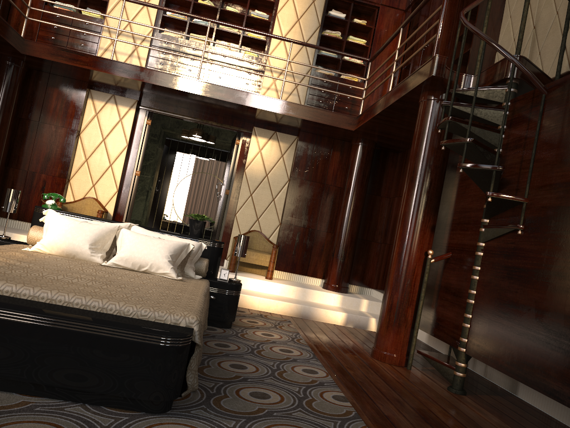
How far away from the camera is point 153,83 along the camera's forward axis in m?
5.55

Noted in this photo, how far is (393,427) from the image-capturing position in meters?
2.42

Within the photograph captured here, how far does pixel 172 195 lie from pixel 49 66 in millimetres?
2953

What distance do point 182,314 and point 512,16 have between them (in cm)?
439

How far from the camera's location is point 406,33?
21.6ft

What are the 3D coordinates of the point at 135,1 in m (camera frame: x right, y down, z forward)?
(-1.69, -2.40, 5.57)

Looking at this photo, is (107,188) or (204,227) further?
(107,188)

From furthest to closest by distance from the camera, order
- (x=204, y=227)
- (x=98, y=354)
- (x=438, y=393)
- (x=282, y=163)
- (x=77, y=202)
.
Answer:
(x=282, y=163), (x=77, y=202), (x=204, y=227), (x=438, y=393), (x=98, y=354)

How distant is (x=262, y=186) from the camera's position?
253 inches

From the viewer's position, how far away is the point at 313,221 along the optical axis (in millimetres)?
6410

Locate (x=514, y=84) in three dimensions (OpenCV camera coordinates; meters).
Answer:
(1.61, -0.90, 3.46)

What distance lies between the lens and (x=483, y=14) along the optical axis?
4983mm

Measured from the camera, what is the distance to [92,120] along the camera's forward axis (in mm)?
6170

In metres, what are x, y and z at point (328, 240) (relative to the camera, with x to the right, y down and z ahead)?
(0.57, 0.34, 6.43)

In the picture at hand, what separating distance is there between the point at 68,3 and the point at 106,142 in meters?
2.02

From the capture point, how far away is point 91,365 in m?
1.94

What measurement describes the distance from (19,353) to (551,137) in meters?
2.95

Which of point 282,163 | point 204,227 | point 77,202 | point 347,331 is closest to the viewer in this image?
point 204,227

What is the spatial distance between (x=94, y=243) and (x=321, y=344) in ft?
6.45

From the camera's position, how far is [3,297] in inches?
81.9

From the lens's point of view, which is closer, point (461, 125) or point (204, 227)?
point (461, 125)

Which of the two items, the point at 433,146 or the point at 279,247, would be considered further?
the point at 279,247

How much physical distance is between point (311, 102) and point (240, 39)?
49.7 inches
